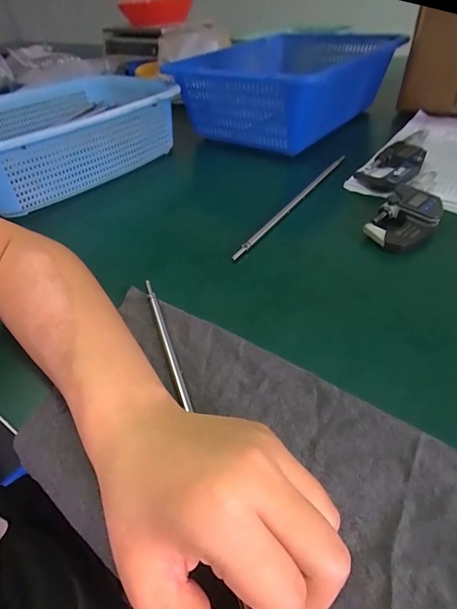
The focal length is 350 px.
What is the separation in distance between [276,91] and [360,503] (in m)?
0.42

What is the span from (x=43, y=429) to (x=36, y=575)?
5.50 inches

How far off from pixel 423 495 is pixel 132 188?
0.54 meters

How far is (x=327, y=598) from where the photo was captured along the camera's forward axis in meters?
0.12

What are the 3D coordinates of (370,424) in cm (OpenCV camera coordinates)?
(8.1, 6.8, 19.8)

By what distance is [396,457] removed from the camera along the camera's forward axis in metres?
0.18

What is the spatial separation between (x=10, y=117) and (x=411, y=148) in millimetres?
562

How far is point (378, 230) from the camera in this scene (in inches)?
13.21

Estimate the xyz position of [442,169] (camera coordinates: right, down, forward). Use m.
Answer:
(0.267, -0.168, 0.434)

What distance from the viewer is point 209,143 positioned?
0.56 m

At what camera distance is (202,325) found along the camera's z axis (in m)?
0.27

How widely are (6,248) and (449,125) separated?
617 millimetres

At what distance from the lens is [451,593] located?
0.476ft

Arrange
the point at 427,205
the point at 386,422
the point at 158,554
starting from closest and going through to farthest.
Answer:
the point at 158,554, the point at 386,422, the point at 427,205

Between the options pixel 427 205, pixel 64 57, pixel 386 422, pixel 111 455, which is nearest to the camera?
pixel 111 455

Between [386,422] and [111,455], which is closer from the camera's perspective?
[111,455]

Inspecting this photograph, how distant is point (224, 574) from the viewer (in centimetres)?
11.6

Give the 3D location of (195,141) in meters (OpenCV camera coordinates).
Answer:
(-0.054, -0.265, 0.568)

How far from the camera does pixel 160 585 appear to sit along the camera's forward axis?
133 mm

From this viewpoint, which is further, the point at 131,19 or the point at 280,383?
the point at 131,19

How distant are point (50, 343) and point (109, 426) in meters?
0.07

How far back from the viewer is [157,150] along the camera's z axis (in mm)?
512
